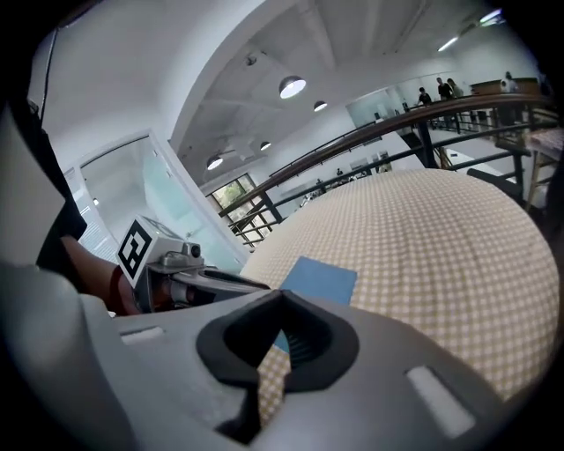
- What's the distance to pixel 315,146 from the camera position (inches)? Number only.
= 242.3
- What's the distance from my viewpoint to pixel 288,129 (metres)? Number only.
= 5.912
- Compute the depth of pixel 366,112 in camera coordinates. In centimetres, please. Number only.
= 459.7
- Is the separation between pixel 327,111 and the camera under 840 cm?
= Yes
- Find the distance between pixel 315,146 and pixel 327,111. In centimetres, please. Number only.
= 186.9
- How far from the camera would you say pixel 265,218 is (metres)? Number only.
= 6.935
